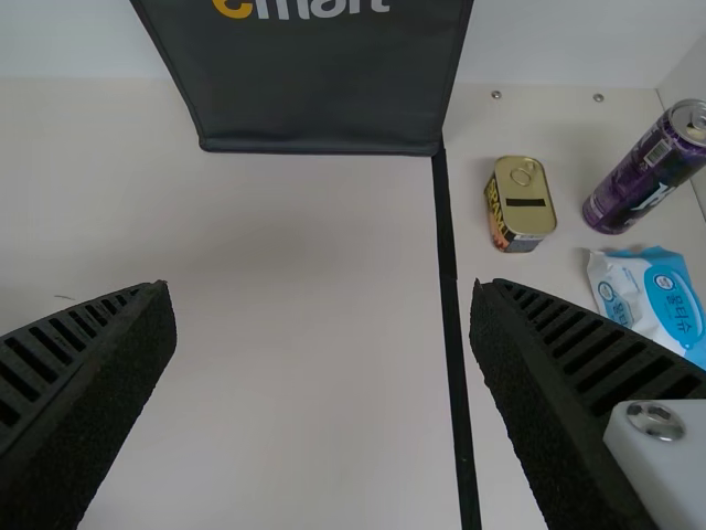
Question: In three-dimensional space, how far apart are point (269,381) and point (676,422)?
(1) 0.396 meters
(2) 0.690 meters
(3) 0.228 meters
(4) 0.131 meters
Answer: 1

Question: How far does the camera sit from point (332,275)?
(1) 0.473 meters
(2) 0.160 meters
(3) 0.812 meters
(4) 0.275 meters
Answer: 1

Question: Find the distance between point (511,305) and the camera.
(1) 0.099 meters
(2) 0.046 meters
Answer: 1

Question: So which is further, point (460,69) or point (269,381)?
(1) point (269,381)
(2) point (460,69)
Answer: 2

Question: In the actual world, point (511,305) is how far from point (103,207)?
(1) 0.251 meters
(2) 0.529 meters
Answer: 2

Question: Please report the distance between the lens and point (114,239).
(1) 0.487 meters
(2) 0.970 meters
(3) 1.932 meters
(4) 0.245 meters
Answer: 1

Question: Tell which is farther away: point (676,422) or point (103,207).
(1) point (103,207)
(2) point (676,422)
Answer: 1

